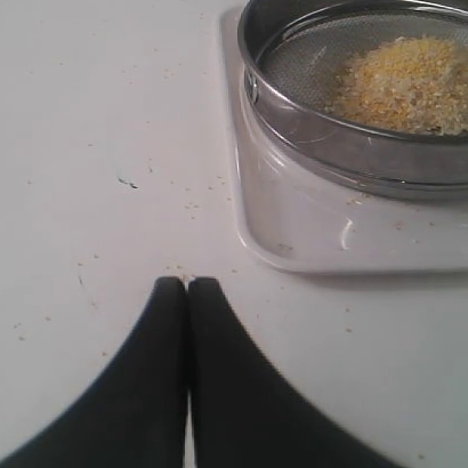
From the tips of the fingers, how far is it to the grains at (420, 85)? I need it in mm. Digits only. 272
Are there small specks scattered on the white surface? Yes, there are.
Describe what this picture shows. A round sieve holding a heap of yellowish crumbs sits on a pale tray on a white surface, with dark gripper fingers in the foreground.
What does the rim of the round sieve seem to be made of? It seems to be made of shiny metal.
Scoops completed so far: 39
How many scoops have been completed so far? 39 scoops have been completed so far.
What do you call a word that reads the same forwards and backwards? It is called a palindrome.
